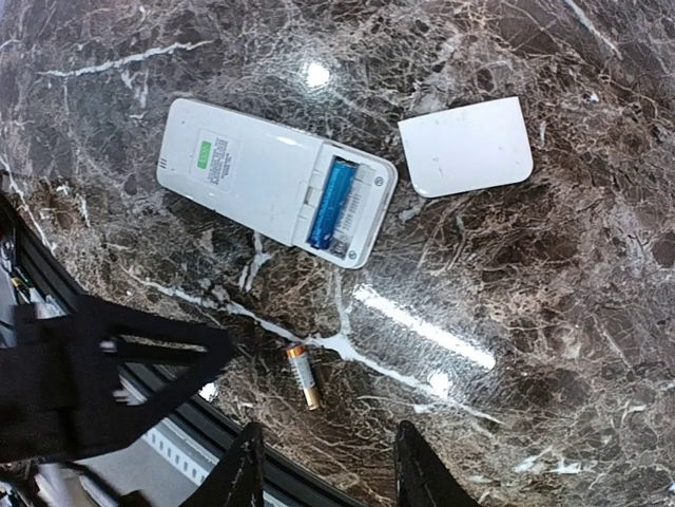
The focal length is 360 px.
claw tip to the blue battery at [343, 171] distance (centimetres): 11.1
